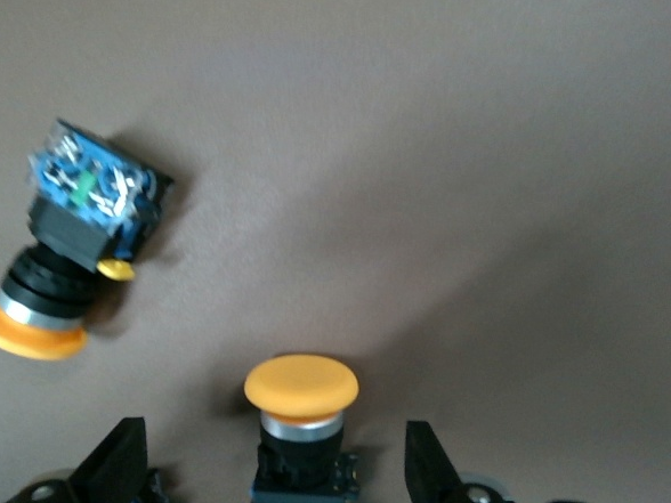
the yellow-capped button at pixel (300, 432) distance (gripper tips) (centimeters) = 2.4
